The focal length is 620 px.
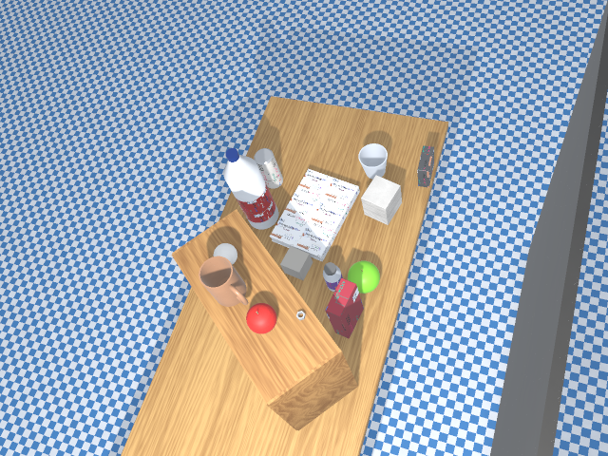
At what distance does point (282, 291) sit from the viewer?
1.28m

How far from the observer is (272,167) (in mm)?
1672

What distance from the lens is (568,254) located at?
1000mm

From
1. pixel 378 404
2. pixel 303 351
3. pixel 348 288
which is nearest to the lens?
pixel 303 351

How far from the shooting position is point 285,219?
167.6 centimetres

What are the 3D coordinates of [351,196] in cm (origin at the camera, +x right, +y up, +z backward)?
(13.0, 8.6, -167.1)

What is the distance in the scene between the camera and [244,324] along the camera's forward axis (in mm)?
1267

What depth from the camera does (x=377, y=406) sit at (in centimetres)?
215.5

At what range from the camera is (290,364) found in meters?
1.21

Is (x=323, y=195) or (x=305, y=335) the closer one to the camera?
(x=305, y=335)

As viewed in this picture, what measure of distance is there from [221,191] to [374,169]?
1.18 meters

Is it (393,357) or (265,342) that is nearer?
(265,342)

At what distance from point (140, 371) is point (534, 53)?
2.14 m

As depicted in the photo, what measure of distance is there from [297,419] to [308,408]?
0.122 feet

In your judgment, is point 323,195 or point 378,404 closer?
point 323,195

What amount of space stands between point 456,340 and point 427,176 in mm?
827

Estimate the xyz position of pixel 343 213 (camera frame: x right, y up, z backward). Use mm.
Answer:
(105, 39, -1652)

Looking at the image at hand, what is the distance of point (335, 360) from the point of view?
48.18 inches

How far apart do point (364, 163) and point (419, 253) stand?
2.573 ft

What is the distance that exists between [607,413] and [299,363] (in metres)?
1.32

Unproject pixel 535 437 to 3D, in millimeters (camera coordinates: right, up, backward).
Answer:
(348, -315, -928)

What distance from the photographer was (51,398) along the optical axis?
2.40 metres

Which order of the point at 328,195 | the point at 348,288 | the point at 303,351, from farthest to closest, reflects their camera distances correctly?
the point at 328,195
the point at 348,288
the point at 303,351
